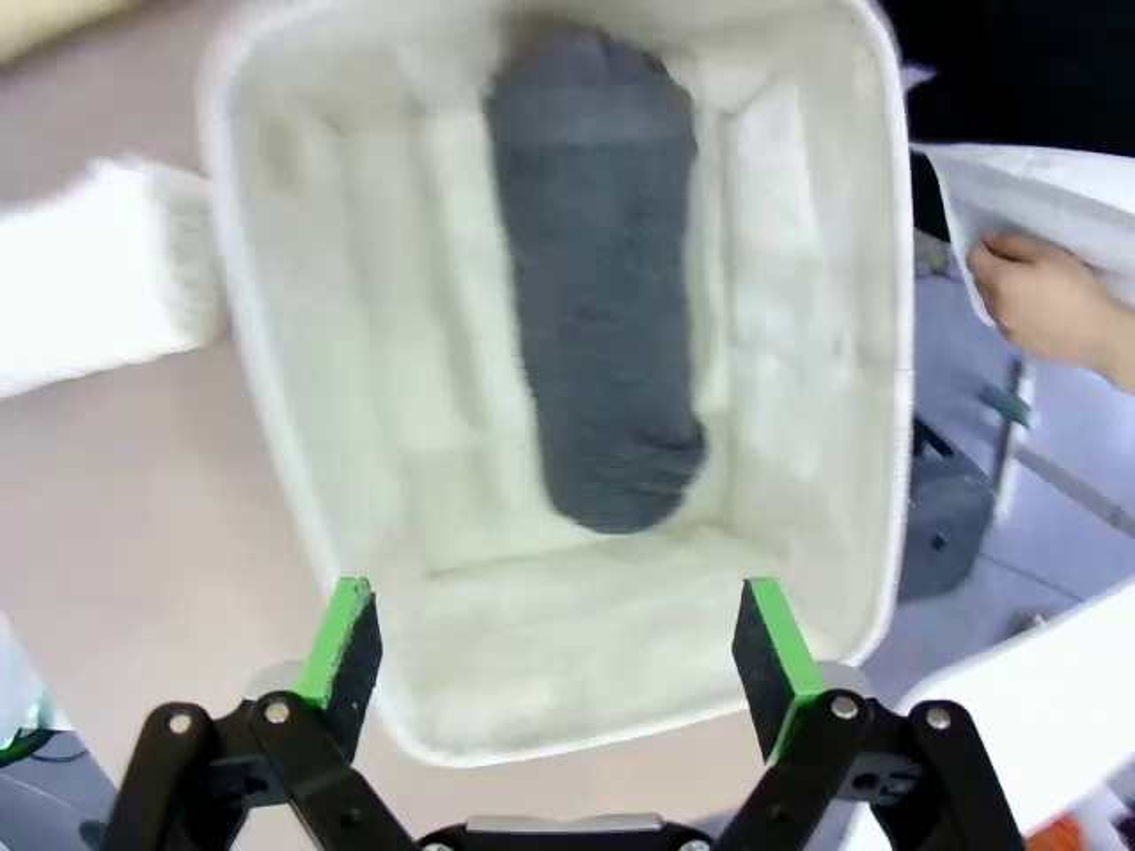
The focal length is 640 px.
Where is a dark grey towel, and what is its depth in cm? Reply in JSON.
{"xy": [589, 116], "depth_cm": 20.5}
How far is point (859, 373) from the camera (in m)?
0.257
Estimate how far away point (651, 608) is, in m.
0.314
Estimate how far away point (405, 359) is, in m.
0.299
